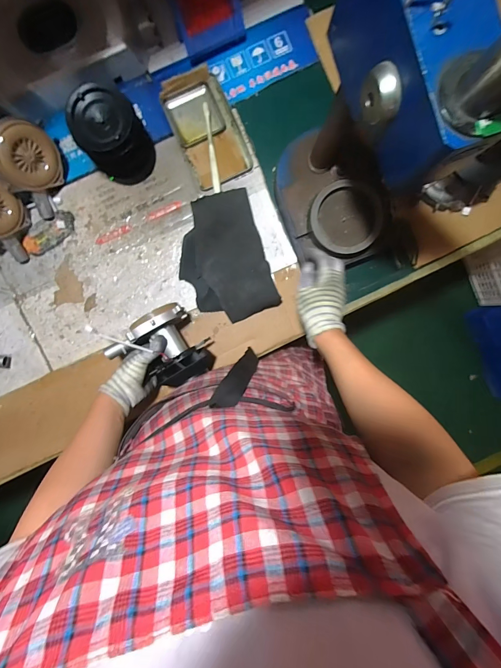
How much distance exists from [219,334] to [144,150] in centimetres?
36.5

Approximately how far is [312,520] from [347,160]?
0.57 m

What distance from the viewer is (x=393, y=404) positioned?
0.36 meters

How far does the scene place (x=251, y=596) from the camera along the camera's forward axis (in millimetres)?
138

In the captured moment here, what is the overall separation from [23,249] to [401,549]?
2.395ft

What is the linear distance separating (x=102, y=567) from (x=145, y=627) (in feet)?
0.13

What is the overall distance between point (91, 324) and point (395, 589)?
24.64 inches

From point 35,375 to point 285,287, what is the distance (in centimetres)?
54.0

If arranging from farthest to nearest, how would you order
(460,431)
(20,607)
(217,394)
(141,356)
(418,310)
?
(460,431) > (418,310) > (141,356) > (217,394) > (20,607)

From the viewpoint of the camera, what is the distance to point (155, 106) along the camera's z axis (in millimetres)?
605

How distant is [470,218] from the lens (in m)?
0.62

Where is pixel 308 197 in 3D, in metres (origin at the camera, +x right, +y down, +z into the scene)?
(0.108, -0.252, 0.566)

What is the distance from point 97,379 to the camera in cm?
62.8

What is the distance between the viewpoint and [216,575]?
15.1 centimetres

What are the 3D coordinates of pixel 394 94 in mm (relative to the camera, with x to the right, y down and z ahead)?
(125, -208, 266)

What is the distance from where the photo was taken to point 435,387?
143.4 cm

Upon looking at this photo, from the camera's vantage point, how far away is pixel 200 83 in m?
0.58

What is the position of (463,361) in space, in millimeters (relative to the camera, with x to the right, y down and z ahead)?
(975, 126, 1402)

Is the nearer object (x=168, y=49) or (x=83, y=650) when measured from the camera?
(x=83, y=650)

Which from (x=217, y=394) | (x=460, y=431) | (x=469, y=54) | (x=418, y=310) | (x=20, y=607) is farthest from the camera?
(x=460, y=431)

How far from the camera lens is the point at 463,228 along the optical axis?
617 mm

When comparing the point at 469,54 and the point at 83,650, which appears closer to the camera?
the point at 83,650

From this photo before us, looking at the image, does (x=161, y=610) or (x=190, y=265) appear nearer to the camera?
(x=161, y=610)
